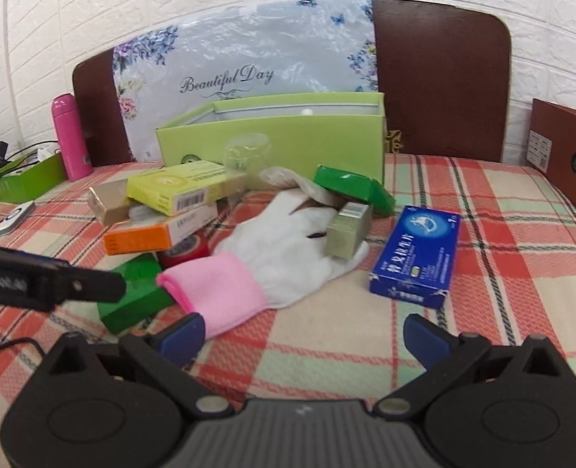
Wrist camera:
Can you tell how far point (321, 198) is from the camera? -> 26 cm
How far is point (145, 364) from me, looking through this camera? -> 7 cm
Please tell me the depth of point (95, 252) as seen from the camera. -> 30 cm
Next: point (297, 6) or point (297, 139), which is closer to the camera? -> Point (297, 139)
For my depth test, please say which of point (326, 344) and point (427, 84) is the farther object. -> Point (427, 84)
Length of the straight line joining point (321, 198) and point (95, 252)? -> 25 cm
